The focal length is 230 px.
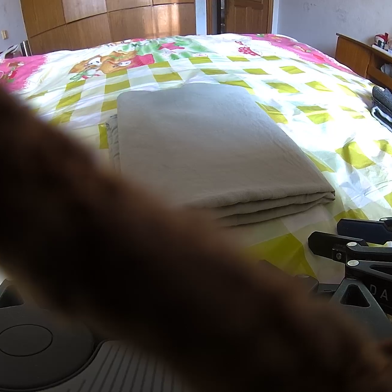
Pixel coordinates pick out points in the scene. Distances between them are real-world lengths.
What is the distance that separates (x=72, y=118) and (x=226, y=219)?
302 millimetres

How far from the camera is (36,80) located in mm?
595

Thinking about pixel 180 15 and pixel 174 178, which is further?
pixel 180 15

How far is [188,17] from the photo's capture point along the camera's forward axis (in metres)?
1.732

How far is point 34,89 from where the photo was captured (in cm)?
51.6

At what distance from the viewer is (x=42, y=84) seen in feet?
1.778

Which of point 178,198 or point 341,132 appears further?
point 341,132

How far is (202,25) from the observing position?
2.048 m

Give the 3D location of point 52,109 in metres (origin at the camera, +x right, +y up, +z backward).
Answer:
(-0.299, 0.188, -0.379)

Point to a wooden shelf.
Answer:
(363, 57)

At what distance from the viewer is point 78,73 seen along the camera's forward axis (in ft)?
1.782

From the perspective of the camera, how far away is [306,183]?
19.1 centimetres

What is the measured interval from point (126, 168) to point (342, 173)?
25.9 cm

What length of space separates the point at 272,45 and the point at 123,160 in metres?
0.952

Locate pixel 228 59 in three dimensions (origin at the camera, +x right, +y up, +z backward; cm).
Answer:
(9.5, 38.1, -54.2)

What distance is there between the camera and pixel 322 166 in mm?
253

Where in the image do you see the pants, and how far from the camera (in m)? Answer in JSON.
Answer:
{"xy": [206, 144], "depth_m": 0.216}

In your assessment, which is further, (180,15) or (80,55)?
(180,15)

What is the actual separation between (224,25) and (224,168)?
9.154ft
